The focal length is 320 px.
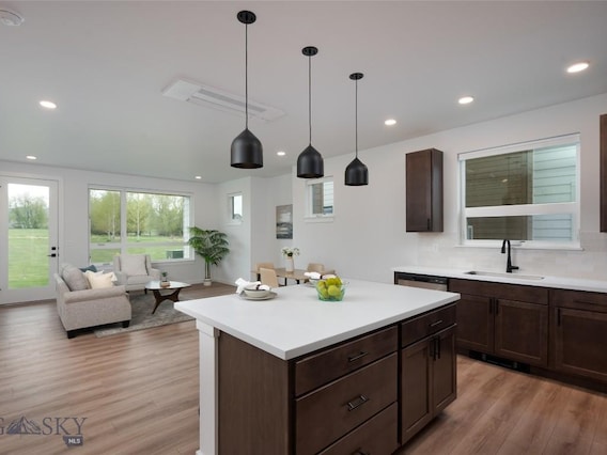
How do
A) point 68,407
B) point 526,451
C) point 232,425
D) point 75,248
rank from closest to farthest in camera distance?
point 232,425, point 526,451, point 68,407, point 75,248

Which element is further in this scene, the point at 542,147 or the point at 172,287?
the point at 172,287

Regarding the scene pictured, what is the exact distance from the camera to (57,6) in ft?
6.07

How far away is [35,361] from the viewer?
3.39 metres

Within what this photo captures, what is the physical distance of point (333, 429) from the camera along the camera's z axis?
1.50 metres

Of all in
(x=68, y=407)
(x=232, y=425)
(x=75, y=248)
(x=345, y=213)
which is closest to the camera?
(x=232, y=425)

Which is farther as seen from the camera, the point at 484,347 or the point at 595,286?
the point at 484,347

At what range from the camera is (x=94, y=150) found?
5144 mm

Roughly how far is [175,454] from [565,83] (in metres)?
4.28

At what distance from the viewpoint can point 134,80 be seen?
2784 millimetres

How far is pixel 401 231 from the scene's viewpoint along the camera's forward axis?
4.67 metres

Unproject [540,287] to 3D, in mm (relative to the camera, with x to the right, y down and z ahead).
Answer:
(2209, 564, 3024)

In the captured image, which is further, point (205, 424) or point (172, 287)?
point (172, 287)

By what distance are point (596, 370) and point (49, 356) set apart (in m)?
5.40

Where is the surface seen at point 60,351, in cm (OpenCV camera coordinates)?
(-283, 145, 368)

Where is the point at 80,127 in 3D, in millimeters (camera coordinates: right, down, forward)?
(-2840, -1273, 4038)

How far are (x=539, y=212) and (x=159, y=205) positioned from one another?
7.63 meters

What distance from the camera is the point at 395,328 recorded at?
6.15 ft

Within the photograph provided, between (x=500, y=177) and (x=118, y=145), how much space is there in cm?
538

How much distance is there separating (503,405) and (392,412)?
4.49 feet

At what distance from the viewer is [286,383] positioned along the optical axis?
131 cm

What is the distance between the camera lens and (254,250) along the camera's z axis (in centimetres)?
765

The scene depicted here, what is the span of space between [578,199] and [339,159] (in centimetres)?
326
